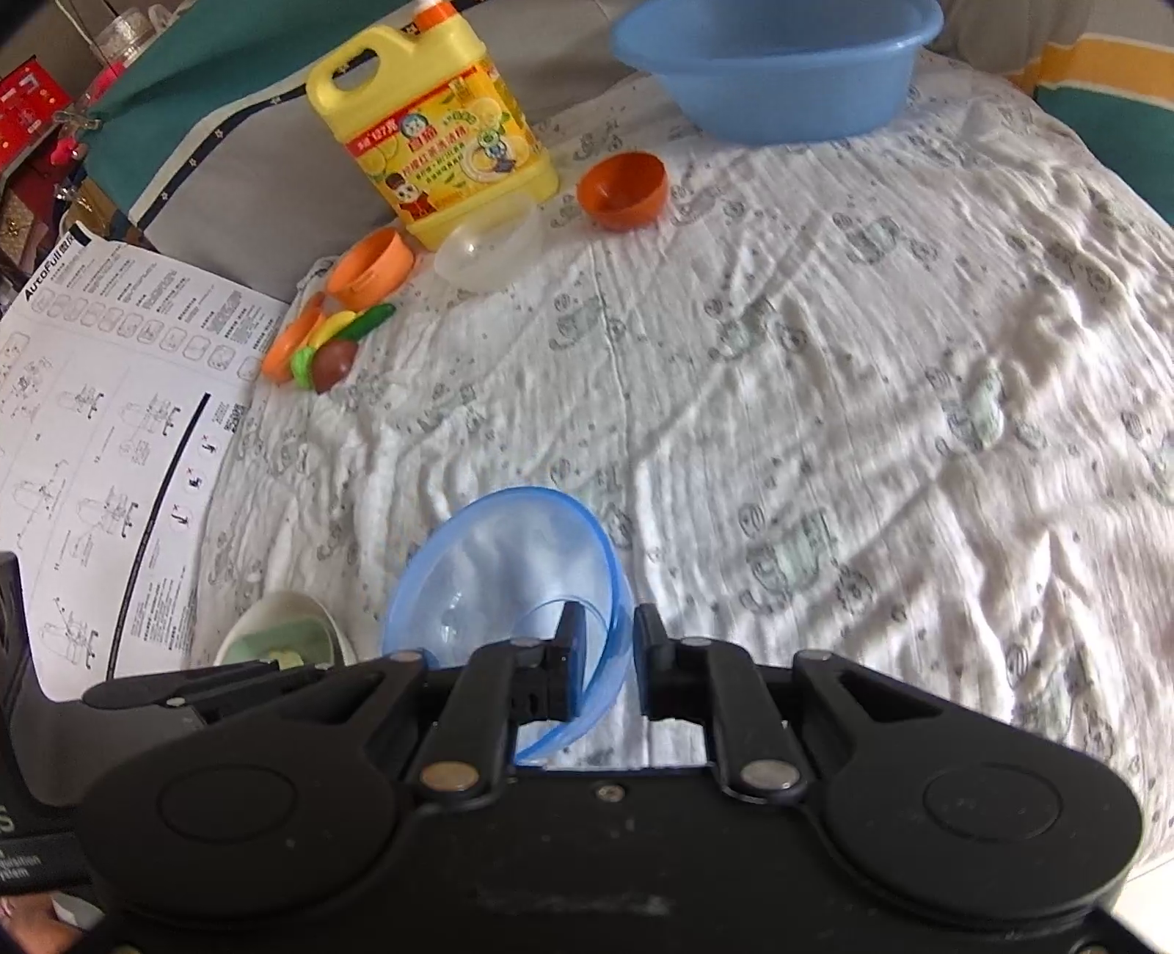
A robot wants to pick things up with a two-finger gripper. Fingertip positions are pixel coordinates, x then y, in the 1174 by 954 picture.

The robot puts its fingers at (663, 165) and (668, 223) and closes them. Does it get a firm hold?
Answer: No

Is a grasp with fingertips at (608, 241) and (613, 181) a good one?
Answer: Yes

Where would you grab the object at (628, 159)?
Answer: [[580, 213], [688, 196]]

